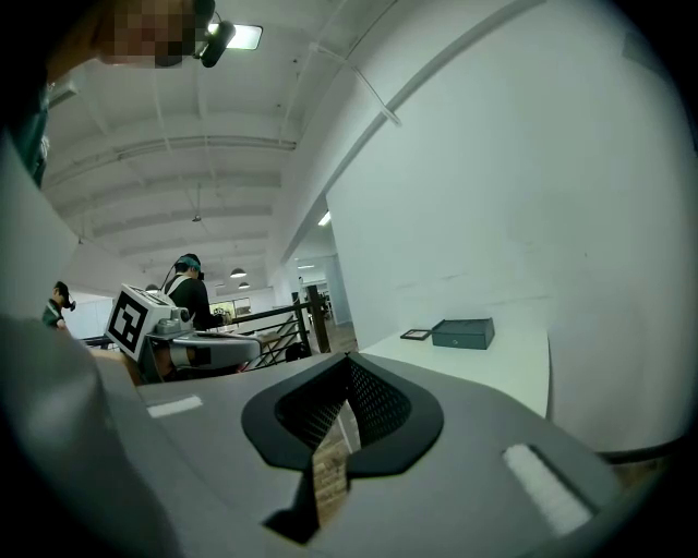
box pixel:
(x=464, y=332)
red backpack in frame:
nope
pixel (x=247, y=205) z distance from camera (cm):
351
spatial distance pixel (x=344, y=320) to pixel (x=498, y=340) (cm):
410
